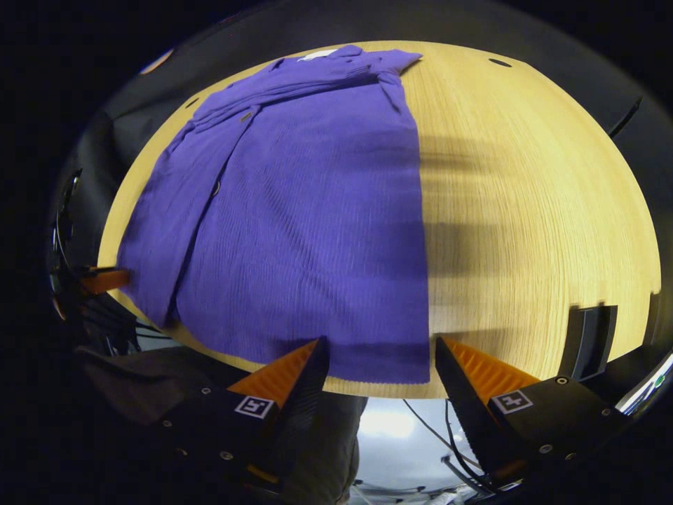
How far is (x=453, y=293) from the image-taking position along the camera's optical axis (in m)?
0.117

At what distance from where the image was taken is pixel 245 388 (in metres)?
0.083

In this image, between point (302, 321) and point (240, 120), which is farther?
point (240, 120)

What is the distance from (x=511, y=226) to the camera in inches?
4.60

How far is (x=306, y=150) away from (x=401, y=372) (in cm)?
20.4

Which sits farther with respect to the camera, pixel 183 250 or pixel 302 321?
pixel 183 250

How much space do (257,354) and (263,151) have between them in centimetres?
19.9

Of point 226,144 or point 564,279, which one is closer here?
point 564,279

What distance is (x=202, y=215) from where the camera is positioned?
19.0 centimetres

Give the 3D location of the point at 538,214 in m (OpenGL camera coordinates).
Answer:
(0.144, 0.034, -0.112)

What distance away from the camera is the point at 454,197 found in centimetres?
13.4

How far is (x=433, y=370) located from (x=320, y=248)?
11.5 cm

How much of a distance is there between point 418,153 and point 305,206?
0.323 feet

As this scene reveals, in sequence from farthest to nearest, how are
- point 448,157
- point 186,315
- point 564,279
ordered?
point 186,315, point 448,157, point 564,279

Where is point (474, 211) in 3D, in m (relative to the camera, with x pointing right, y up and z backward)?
(0.091, 0.032, -0.127)

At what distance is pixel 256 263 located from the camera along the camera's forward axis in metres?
0.157

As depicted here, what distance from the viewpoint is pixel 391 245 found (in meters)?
0.134

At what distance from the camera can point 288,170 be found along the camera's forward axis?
0.575 feet

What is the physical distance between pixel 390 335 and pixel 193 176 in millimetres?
276

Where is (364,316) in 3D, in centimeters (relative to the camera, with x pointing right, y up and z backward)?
(1.6, -4.3, -12.7)

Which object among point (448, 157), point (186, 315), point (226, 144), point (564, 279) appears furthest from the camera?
point (226, 144)

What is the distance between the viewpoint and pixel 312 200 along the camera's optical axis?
6.27 inches

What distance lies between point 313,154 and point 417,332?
0.171 m
